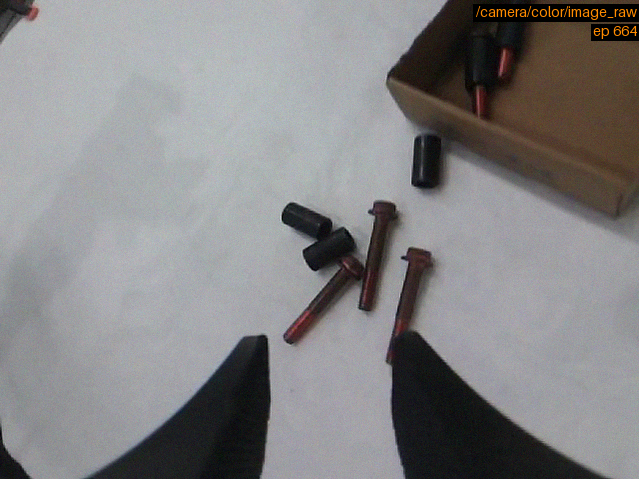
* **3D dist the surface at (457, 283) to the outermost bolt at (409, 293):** 0.030 m.
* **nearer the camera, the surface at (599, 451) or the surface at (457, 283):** The surface at (599, 451).
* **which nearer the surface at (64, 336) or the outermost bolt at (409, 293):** The outermost bolt at (409, 293).
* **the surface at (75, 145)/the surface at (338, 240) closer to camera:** The surface at (338, 240).
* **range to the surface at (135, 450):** 0.072 m.
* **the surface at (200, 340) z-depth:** 0.364 m.
